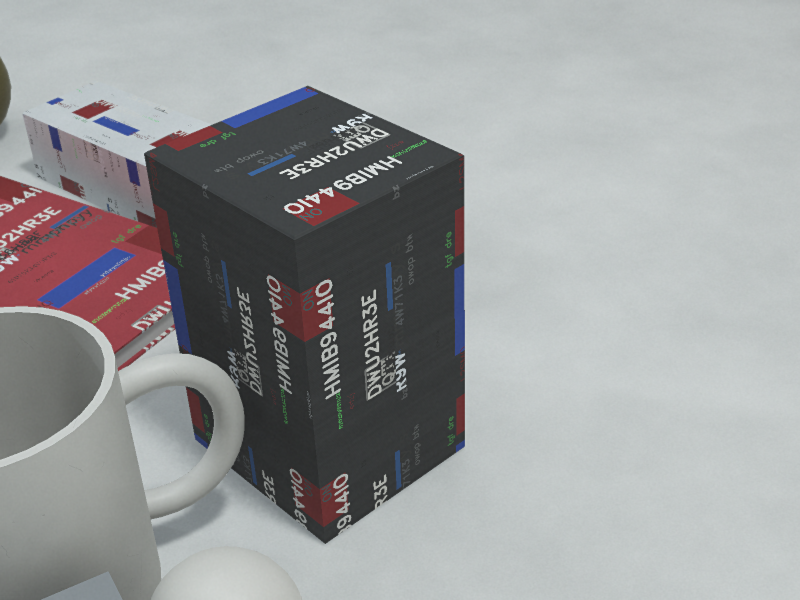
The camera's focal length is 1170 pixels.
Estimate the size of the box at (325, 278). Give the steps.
Physical size ≈ 14.6 cm
Edge pixels: (292, 92), (367, 513)
Size in pixels = √((367 − 292)² + (513 − 92)²) = 428 px
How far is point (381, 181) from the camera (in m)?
0.348
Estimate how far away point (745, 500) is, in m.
0.404
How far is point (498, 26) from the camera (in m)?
0.762
